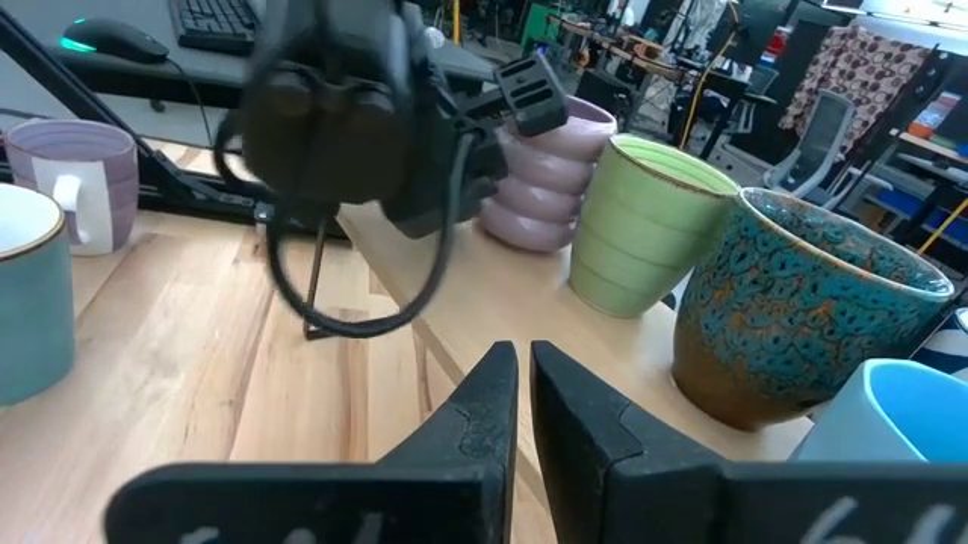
remaining stroke from fingertips to the teal mug at (35,247) (inches): 7
the green mug at (660,195) along-axis offset from the jaw tips (inches): 7
left-right and up-down from the gripper's centerline to the green mug at (660,195) (inches; positive means left and down): [-4, 0]
TCP lateral offset to the teal mug at (35,247) (inches; count left as positive): 11
